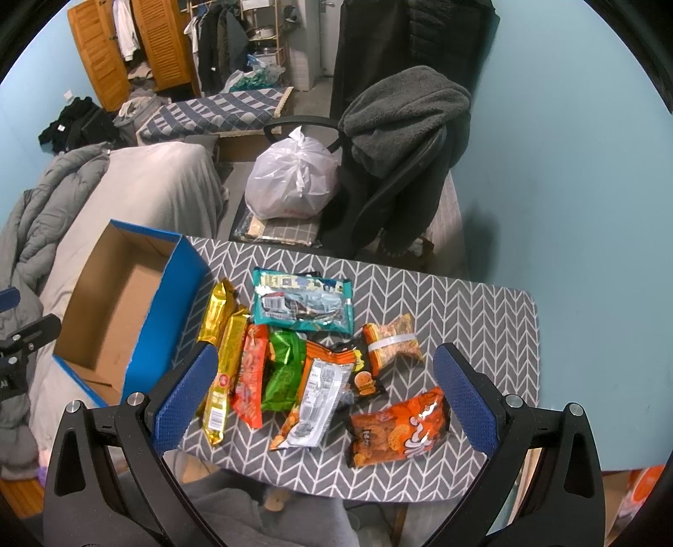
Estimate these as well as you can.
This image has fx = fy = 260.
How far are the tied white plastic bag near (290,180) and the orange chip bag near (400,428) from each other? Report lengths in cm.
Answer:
About 61.2 cm
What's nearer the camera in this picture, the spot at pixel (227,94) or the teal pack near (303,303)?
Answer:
The teal pack near (303,303)
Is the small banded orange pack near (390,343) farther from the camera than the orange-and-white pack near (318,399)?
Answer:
Yes
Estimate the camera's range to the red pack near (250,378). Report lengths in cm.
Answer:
About 30.8 cm
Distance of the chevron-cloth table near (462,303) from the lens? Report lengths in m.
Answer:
About 0.441 m
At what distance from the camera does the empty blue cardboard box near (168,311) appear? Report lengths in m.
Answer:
About 0.362 m
